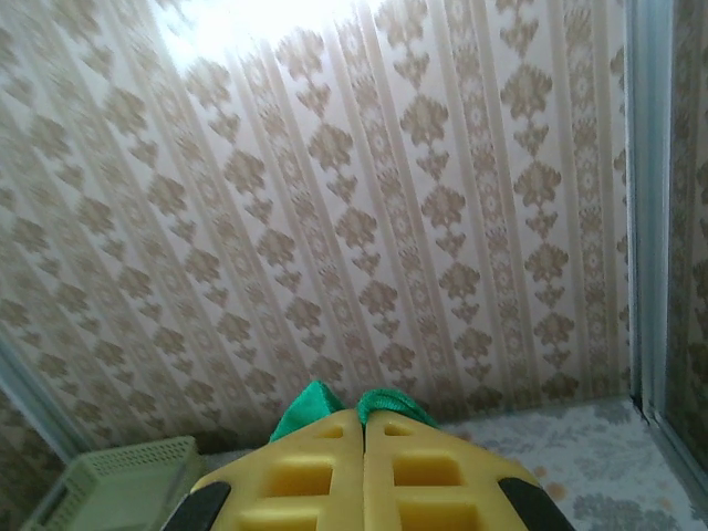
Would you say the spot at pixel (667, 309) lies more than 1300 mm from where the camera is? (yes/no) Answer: No.
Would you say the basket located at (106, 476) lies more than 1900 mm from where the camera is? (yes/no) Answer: No.
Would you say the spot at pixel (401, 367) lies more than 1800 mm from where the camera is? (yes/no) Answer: No.
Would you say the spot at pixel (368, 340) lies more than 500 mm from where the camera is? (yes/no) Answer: Yes.
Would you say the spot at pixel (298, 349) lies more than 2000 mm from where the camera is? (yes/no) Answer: No.
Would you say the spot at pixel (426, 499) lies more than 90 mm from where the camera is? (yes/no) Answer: No.
